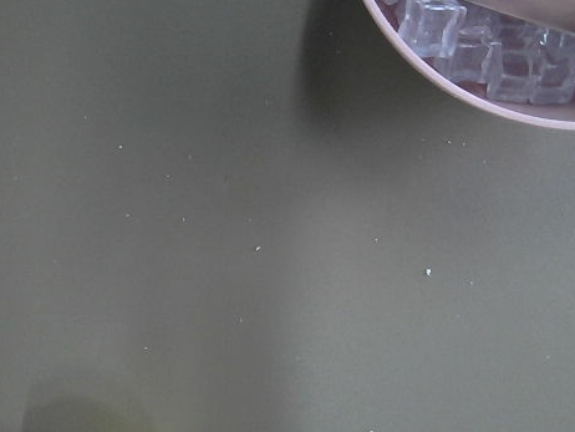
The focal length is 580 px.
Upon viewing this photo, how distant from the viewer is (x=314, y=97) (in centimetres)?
32.6

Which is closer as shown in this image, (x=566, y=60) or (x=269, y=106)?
(x=566, y=60)

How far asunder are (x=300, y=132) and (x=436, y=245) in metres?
0.102

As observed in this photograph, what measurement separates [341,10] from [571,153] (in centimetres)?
15.4

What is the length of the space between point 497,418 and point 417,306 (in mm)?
81

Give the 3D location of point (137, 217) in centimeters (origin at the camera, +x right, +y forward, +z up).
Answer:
(-8.7, 34.0, -0.1)

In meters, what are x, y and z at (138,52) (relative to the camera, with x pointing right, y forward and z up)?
(-0.085, 0.331, 0.094)

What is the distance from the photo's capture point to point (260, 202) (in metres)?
0.334

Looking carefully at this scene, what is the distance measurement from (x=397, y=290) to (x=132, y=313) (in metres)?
0.156

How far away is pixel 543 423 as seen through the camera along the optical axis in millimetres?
333

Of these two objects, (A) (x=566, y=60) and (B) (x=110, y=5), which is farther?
(B) (x=110, y=5)

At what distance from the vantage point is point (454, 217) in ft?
1.071

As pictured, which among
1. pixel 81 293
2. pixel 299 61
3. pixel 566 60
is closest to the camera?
pixel 566 60

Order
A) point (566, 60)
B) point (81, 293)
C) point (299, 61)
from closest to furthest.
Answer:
point (566, 60) < point (299, 61) < point (81, 293)

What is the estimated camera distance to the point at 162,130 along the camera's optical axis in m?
0.334

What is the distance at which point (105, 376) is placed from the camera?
0.349 m

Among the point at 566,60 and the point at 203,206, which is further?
the point at 203,206

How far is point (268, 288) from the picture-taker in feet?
1.108

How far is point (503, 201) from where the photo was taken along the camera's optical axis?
12.75 inches

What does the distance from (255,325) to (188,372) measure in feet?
0.161

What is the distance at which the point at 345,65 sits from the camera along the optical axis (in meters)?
0.323

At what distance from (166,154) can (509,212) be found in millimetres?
200

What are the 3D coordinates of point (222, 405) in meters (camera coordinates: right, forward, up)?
(-0.038, 0.346, -0.111)
